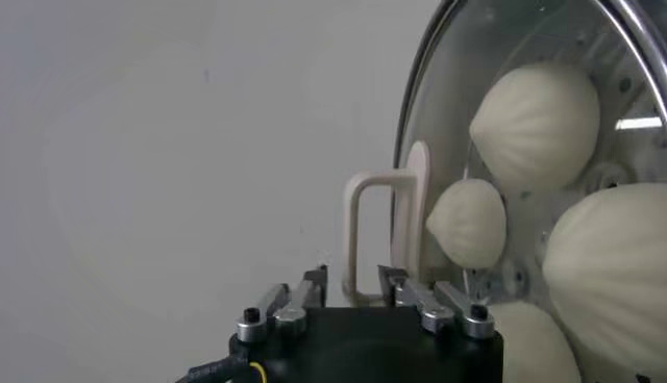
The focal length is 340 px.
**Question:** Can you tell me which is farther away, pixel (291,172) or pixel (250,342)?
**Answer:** Pixel (291,172) sits farther back.

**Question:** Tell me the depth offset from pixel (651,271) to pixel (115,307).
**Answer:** Something like 397 millimeters.

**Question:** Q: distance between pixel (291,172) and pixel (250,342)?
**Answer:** approx 372 millimeters

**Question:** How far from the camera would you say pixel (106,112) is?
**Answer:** 485 millimeters or so.

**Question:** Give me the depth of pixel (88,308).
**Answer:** It's roughly 512 millimeters from the lens.

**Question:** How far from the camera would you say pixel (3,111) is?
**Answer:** Estimated at 481 millimeters.

